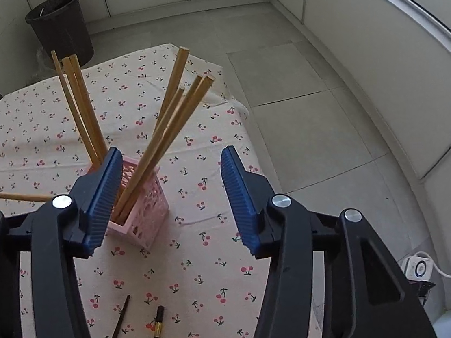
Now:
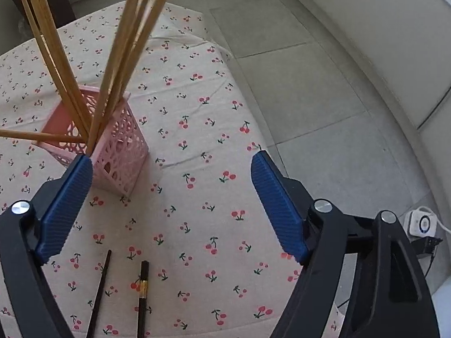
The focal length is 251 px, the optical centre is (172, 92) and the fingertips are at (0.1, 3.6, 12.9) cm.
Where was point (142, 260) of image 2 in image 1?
[158, 305]
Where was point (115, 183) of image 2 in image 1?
[137, 239]
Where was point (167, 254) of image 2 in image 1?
[181, 301]
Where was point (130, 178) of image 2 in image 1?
[151, 234]
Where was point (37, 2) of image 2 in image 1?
[70, 66]
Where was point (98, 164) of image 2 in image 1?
[128, 229]
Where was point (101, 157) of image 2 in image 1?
[131, 223]
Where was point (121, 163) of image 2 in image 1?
[146, 223]
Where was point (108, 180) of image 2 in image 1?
[132, 237]
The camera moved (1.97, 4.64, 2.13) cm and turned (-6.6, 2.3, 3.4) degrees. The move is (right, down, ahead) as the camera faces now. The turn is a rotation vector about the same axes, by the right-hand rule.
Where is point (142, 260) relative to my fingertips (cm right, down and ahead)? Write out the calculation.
Same point in image 1: (158, 305)
Lens distortion: too large to triangulate
Estimated depth ≈ 21.2 cm
Right of the camera ≈ -3.0 cm
Down from the camera ≈ 17.1 cm
From the fingertips = (right, down, depth) - fingertips = (-3.0, 17.1, 21.2) - (0.1, 3.6, 12.9) = (-3.1, 13.5, 8.3) cm
Between the fingers? no
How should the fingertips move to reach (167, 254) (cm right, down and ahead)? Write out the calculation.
Same point in image 1: (181, 301)
Lens distortion: too large to triangulate
Estimated depth ≈ 21.4 cm
Right of the camera ≈ -0.5 cm
Down from the camera ≈ 16.3 cm
From the fingertips = (right, down, depth) - fingertips = (-0.5, 16.3, 21.4) - (0.1, 3.6, 12.9) = (-0.6, 12.7, 8.5) cm
Between the fingers? no
